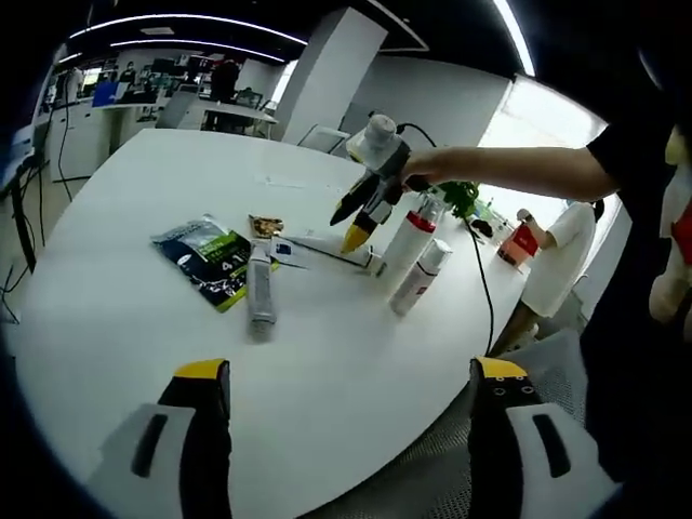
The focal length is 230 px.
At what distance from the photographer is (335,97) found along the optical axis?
2500 millimetres

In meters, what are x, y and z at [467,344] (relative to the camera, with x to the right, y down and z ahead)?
(0.202, 0.148, 0.342)

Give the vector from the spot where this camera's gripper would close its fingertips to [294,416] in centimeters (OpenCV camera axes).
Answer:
(-4.7, 8.6, 3.6)

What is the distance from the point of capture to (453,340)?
1.108 ft

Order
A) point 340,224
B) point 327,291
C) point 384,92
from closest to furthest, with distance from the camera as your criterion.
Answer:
1. point 327,291
2. point 340,224
3. point 384,92

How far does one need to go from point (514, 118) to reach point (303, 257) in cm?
289.2

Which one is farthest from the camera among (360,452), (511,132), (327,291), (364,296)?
(511,132)

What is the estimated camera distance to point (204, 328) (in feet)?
0.613

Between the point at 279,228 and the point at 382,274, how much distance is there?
191 mm

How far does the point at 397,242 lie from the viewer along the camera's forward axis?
1.090 ft

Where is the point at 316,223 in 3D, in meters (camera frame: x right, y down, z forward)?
(-0.072, -0.073, 0.460)

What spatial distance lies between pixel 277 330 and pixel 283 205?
0.309m

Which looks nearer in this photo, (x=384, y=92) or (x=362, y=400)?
(x=362, y=400)

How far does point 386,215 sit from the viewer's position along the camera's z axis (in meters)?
0.333

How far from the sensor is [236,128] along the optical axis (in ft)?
9.404

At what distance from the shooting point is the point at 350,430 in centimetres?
16.7

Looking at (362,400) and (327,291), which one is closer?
(362,400)

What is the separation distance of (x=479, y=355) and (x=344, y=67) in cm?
325.0

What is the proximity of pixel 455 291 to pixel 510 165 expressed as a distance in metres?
0.314

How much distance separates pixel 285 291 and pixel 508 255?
4.287ft

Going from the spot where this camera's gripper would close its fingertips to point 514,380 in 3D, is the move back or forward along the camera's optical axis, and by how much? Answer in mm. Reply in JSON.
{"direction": "back", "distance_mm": 52}

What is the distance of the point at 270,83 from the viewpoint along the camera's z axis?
15.210 ft

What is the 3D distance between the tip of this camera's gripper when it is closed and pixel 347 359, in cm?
12.6

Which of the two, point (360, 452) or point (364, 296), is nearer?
point (360, 452)

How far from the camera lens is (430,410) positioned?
213mm

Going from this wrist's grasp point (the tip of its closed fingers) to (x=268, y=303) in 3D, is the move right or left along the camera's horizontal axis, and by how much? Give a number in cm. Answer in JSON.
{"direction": "left", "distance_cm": 8.0}

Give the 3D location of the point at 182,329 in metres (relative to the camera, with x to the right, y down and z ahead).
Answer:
(-0.166, 0.069, 0.172)
